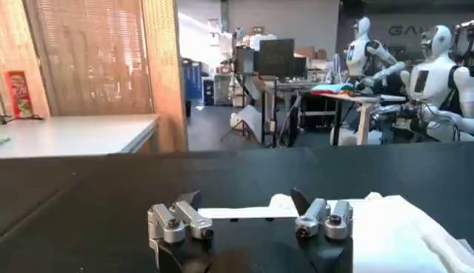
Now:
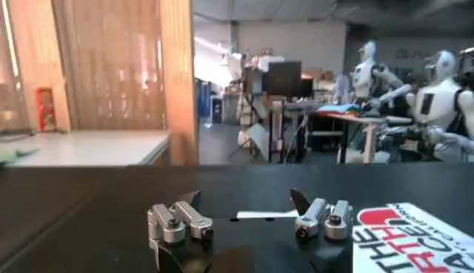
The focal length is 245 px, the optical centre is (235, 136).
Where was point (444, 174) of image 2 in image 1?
[444, 155]
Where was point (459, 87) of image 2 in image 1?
[454, 64]
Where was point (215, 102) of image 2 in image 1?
[207, 83]
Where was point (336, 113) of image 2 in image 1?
[330, 93]
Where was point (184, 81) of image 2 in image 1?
[169, 62]
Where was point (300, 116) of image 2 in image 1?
[293, 96]
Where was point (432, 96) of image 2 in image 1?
[426, 73]
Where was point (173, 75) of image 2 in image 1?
[158, 55]
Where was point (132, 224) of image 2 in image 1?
[108, 223]
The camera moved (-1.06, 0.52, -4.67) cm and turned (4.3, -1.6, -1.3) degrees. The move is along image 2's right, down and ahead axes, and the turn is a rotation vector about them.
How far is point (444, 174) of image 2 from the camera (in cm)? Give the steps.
In image 1: (444, 155)
Lens distortion: small
Without the rotation = (444, 155) rotated by (-4.3, 1.6, 1.3) degrees = (457, 179)
Disparity in x = 457 - 444 = 13 px
Pixels from centre = 457 - 235 = 222 px
Depth = (focal length * move right - pixels from centre * move ahead) / disparity = (245 * (-1.06) - 222 * (-4.67)) / 13 = (-259.7 - (-1036.74)) / 13 = 777.04 / 13 = 59.8 cm
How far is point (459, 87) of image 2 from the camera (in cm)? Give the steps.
In image 1: (454, 64)
Lens distortion: small
Without the rotation = (454, 64) rotated by (-4.3, 1.6, 1.3) degrees = (464, 87)
Disparity in x = 464 - 459 = 5 px, too small to triangulate
Estimated depth ~ 173.6 cm
